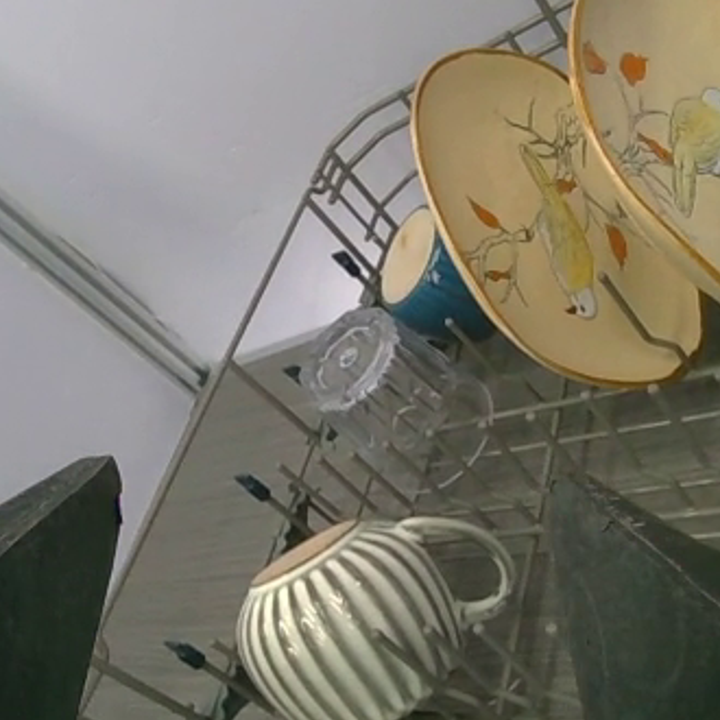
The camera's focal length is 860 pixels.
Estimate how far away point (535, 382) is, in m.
0.528
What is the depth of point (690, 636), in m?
0.090
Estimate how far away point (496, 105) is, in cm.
44.7
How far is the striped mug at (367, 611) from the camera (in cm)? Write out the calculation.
Actual size ≈ 11.9 cm
Edge pixels: (272, 707), (460, 519)
Apparent size = √((460 - 272)² + (707 - 519)²) = 266 px
Depth = focal length × actual size / apparent size = 860 × 11.9 / 266 = 38.5 cm
